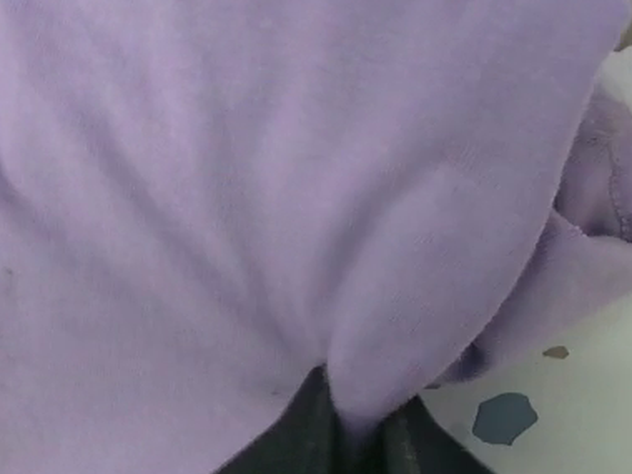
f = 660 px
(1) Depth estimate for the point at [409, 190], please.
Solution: ~12.2 cm
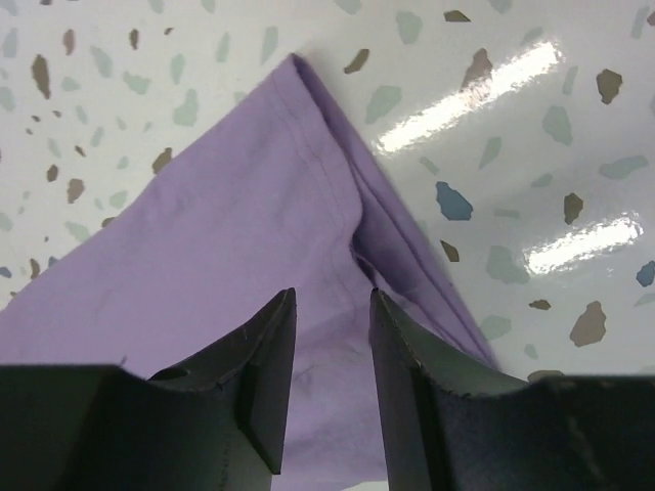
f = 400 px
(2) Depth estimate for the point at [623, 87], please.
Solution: ~15.3 cm
